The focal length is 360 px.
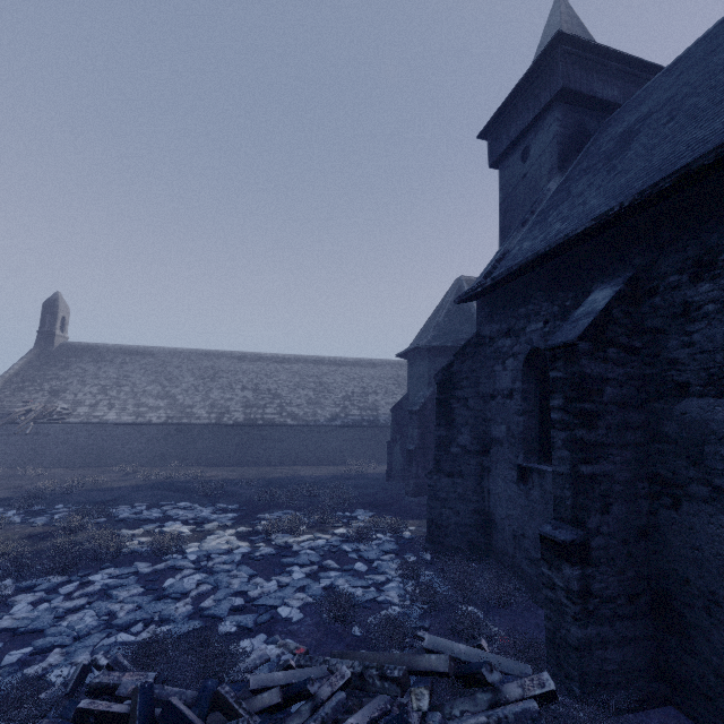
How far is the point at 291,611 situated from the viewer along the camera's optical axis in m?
6.98

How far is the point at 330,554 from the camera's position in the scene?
9977mm

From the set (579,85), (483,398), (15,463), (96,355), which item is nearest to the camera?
(483,398)

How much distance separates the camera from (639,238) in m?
5.83

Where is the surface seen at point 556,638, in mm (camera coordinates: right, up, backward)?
(2759, -3934, -5148)

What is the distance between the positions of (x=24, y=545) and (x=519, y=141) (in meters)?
20.4

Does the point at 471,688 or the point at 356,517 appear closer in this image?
the point at 471,688

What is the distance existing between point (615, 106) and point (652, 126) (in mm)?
5649

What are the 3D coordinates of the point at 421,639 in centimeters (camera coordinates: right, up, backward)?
(101, -470, -613)

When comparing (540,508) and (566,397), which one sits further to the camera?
(540,508)

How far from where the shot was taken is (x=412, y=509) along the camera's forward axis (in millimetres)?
14781

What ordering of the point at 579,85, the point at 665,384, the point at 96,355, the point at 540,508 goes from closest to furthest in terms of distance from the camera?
the point at 665,384, the point at 540,508, the point at 579,85, the point at 96,355

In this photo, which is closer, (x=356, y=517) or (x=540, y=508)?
(x=540, y=508)

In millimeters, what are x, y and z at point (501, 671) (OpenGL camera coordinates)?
(1943, -4303, -5035)

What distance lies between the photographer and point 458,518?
975 cm

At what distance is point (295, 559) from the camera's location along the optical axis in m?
9.41

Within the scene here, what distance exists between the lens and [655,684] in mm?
4980

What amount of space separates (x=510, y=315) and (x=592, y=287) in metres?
2.39

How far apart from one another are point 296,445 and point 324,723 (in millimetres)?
23178

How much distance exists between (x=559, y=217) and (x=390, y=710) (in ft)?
32.2

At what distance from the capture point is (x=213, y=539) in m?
10.8

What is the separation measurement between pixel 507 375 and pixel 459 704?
6428 millimetres

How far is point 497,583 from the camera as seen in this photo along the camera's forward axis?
24.9 feet
